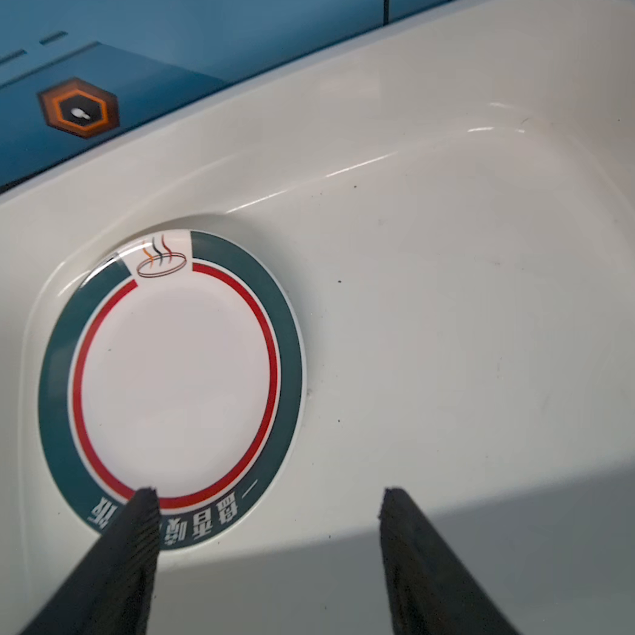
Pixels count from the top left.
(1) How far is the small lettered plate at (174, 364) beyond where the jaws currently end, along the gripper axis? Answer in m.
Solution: approximately 0.177 metres
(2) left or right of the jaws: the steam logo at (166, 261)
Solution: left
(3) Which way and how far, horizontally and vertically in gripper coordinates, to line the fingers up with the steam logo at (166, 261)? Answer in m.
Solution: 0.073 metres left, 0.042 metres down
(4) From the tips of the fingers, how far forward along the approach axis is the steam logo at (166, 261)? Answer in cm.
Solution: approximately 22.1 centimetres
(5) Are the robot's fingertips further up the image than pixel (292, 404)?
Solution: no
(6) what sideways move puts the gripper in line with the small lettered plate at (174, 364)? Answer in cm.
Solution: 6.5 centimetres left
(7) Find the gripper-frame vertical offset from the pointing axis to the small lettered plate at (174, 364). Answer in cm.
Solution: 10.0 centimetres down
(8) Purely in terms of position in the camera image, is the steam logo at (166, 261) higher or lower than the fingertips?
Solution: higher
